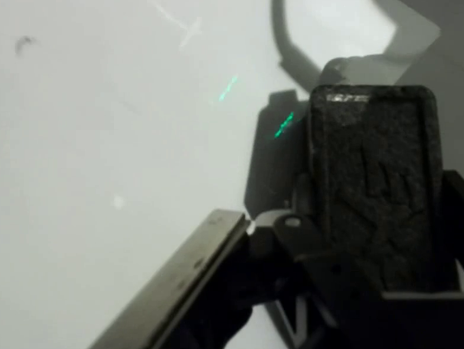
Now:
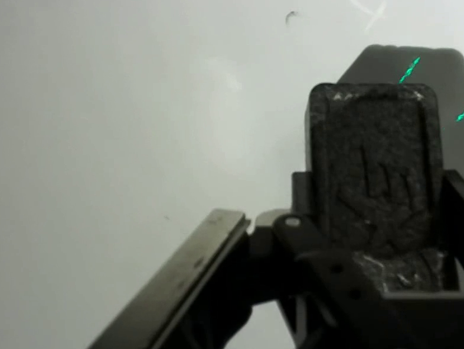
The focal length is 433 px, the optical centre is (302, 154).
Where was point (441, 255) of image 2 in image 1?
moved
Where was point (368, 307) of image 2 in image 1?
on the gripper
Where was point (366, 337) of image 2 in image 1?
on the gripper
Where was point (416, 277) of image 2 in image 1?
moved
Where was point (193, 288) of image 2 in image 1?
on the gripper
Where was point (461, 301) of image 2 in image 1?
on the gripper
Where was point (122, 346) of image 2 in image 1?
on the gripper
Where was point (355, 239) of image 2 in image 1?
moved
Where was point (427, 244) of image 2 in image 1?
moved
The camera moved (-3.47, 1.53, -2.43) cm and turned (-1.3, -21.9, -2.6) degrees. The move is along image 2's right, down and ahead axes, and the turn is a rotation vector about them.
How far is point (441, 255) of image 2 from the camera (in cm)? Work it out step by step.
Same point in image 1: it moved, so can't triangulate
Depth by eye: about 14.9 cm
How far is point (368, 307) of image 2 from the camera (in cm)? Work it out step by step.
Same point in image 1: it moves with the camera, so can't triangulate
Depth by eye: about 8.2 cm
